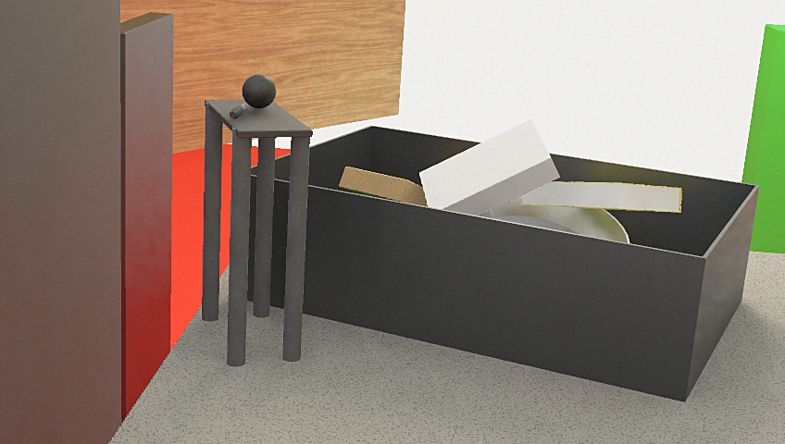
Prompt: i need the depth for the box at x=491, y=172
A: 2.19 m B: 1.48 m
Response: B

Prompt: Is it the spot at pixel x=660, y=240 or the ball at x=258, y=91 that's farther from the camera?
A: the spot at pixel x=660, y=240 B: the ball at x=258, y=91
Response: A

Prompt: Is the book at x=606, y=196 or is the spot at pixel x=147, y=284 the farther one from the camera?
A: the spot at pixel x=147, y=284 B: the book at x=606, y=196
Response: A

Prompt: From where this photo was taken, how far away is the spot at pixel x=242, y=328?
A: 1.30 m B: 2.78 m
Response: A

